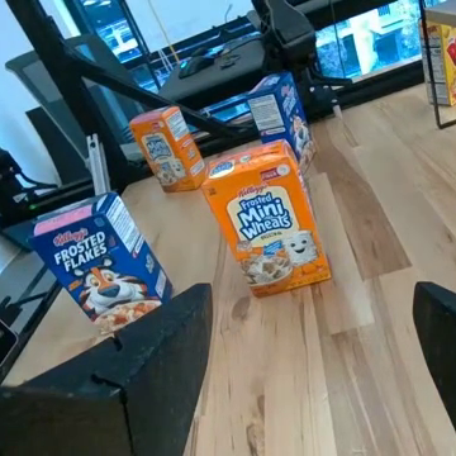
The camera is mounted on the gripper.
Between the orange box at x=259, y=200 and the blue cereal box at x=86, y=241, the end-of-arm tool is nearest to the orange box.
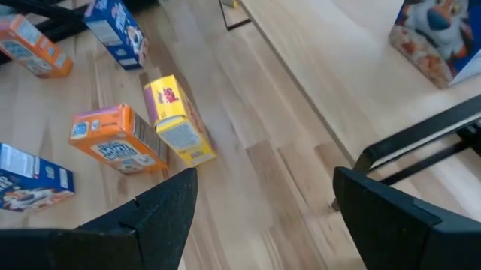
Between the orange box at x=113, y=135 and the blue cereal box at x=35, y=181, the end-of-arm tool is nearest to the orange box.
